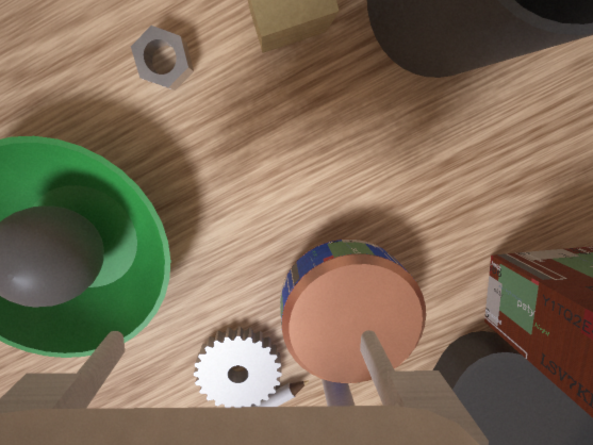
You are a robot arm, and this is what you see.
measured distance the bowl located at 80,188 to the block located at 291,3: 15 cm.
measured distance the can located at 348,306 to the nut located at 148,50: 17 cm.
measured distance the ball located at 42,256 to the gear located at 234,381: 14 cm.
